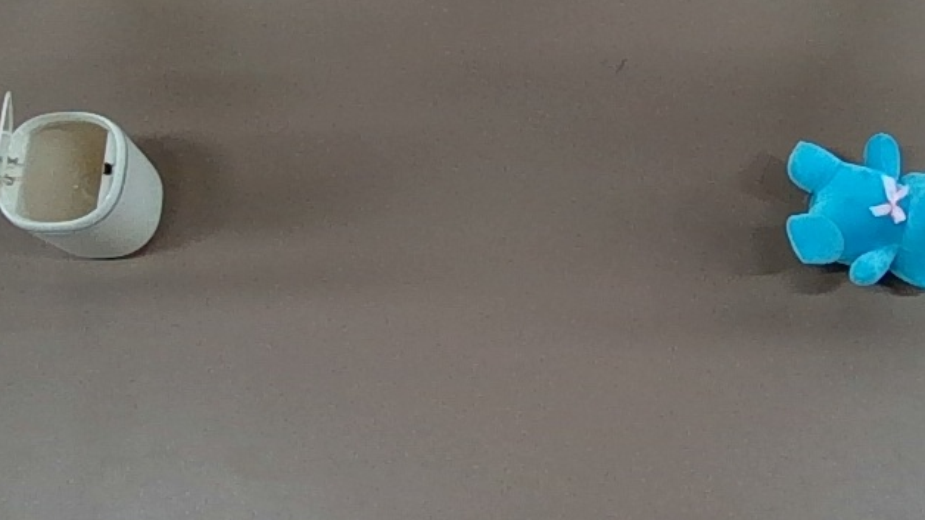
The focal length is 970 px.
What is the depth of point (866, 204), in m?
1.029
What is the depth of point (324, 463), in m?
1.035
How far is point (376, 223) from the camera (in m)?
1.131
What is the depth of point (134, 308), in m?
1.101
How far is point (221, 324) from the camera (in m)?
1.089
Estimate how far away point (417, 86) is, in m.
1.190
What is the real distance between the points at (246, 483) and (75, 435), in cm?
19.7
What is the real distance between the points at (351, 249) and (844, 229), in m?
0.546
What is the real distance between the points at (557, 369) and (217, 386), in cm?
37.4
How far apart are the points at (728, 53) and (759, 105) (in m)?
0.077
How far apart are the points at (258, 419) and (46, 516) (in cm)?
23.7
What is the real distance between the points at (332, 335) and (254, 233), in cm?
15.7
